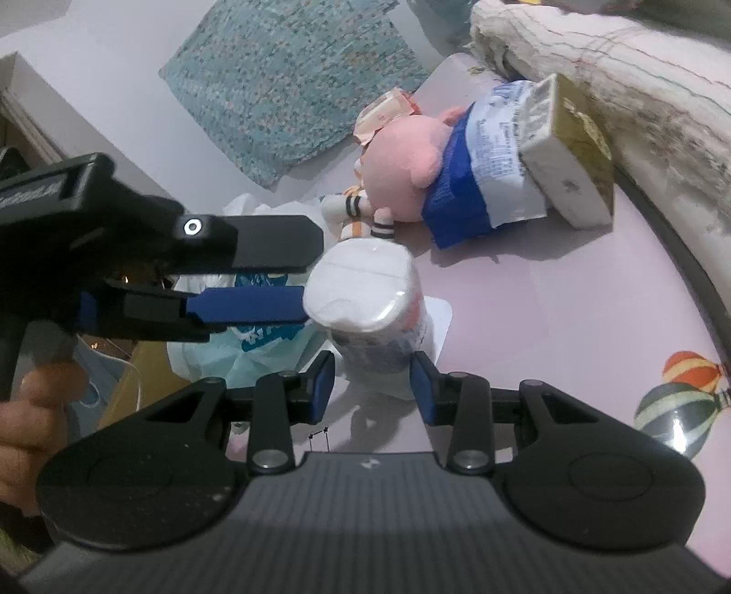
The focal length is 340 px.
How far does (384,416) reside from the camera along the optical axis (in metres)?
0.170

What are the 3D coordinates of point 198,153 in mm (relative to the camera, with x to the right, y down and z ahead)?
(-952, -699, 1645)

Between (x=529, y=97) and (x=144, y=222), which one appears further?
(x=529, y=97)

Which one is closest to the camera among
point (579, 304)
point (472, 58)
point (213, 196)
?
point (579, 304)

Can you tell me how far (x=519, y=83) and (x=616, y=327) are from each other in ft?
0.518

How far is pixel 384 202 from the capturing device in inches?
8.58

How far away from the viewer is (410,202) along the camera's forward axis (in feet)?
0.695

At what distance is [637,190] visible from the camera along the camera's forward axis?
134 mm

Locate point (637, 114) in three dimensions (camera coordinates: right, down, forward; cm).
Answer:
(12.5, -7.8, 10.9)

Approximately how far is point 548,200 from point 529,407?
0.101 m

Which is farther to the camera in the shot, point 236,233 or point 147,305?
point 147,305

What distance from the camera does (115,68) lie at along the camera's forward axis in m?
1.298

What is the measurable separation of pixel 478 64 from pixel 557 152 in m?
0.425

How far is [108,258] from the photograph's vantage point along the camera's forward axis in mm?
75

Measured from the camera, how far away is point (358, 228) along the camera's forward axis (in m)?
0.253

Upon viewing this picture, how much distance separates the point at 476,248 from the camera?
0.637ft

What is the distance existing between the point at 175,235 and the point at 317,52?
1737 millimetres

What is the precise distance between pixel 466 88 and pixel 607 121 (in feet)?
1.009

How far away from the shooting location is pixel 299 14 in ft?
4.167

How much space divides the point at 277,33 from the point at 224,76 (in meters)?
0.380

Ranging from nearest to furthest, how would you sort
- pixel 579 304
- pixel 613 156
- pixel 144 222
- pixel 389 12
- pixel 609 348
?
pixel 144 222 → pixel 609 348 → pixel 579 304 → pixel 613 156 → pixel 389 12

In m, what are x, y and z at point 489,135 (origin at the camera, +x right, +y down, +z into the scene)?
(0.063, -0.075, 0.160)

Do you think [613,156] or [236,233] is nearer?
[236,233]
